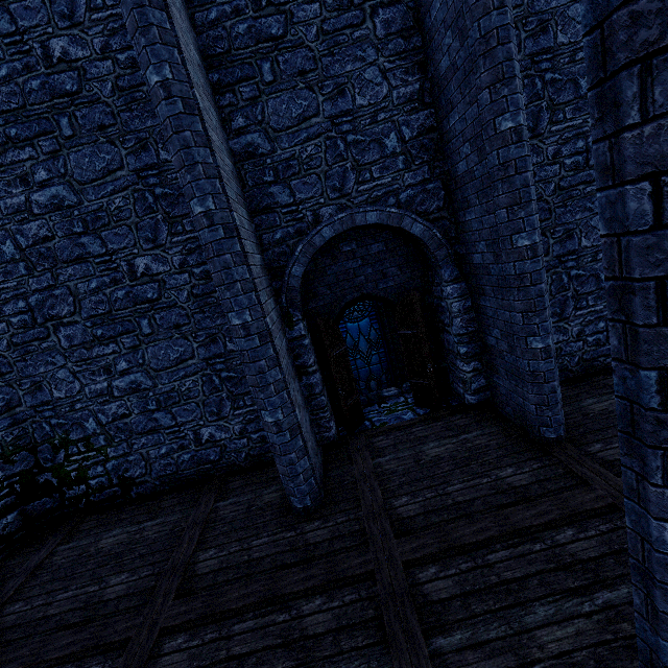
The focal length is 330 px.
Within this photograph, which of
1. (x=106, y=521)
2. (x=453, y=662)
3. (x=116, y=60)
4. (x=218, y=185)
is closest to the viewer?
(x=453, y=662)

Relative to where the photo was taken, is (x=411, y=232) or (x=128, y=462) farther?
(x=128, y=462)

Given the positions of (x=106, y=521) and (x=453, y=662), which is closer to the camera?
(x=453, y=662)

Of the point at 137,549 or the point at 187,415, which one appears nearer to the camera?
the point at 137,549

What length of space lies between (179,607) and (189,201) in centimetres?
514

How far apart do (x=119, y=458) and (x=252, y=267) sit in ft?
17.0

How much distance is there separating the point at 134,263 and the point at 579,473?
7.82 meters

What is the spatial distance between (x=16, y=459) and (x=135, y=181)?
5887 mm

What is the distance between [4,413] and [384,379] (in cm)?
862

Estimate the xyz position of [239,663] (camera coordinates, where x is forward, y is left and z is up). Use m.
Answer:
(3.42, 0.97, -3.38)

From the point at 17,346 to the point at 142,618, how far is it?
17.3 ft

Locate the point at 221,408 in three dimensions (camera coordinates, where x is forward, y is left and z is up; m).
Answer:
(6.70, 2.25, -1.50)

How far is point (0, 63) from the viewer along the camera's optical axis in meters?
5.35

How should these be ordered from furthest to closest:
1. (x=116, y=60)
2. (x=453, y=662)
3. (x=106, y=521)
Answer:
(x=106, y=521) > (x=116, y=60) > (x=453, y=662)

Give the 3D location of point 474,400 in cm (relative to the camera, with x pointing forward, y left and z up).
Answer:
(673, -283, -133)

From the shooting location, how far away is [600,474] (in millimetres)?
4453

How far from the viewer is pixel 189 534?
5438 millimetres

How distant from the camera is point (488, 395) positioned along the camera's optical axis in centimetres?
671

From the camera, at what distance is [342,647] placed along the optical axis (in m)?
3.31

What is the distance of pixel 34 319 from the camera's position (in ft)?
20.3

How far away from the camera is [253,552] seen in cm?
477

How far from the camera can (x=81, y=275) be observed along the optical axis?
6059 mm

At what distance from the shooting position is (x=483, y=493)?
4711 mm
